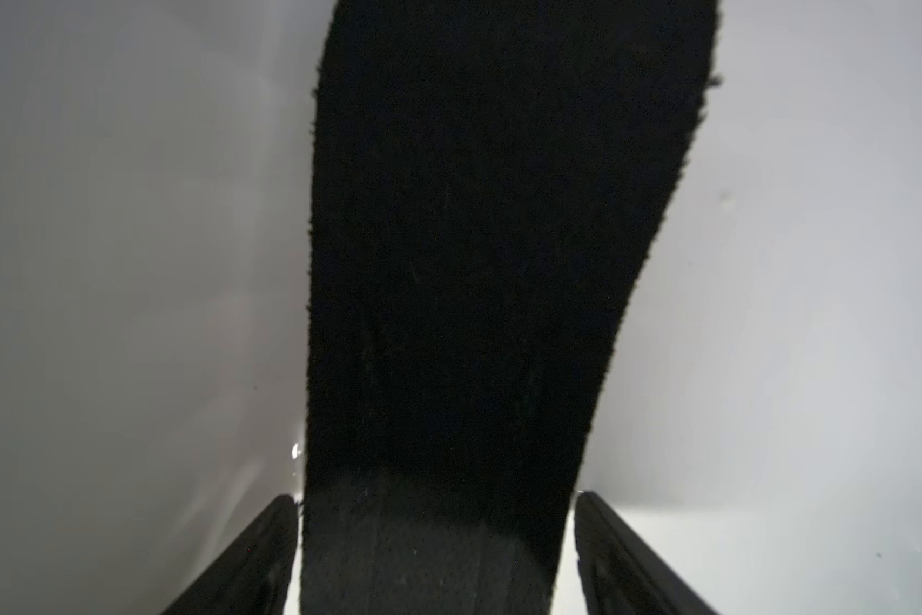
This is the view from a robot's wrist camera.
The gripper, to aim squarely at the black insole at (468, 262), must move in the image up.
The gripper's remaining advance to be level with the black insole at (468, 262) is 1.5 cm.
